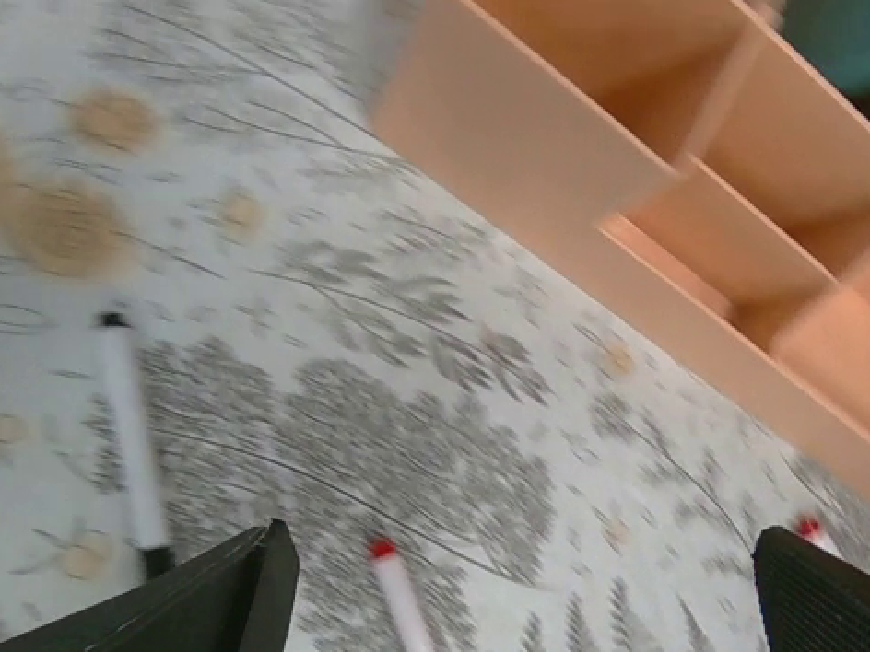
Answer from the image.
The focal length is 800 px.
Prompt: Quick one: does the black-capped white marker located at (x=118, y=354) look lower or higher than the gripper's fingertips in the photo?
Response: higher

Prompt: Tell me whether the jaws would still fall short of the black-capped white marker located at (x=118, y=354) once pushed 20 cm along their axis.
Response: no

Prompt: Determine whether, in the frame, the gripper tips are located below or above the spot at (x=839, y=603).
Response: above

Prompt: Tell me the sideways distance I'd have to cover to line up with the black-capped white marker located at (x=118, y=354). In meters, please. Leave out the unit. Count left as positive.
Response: 0.121

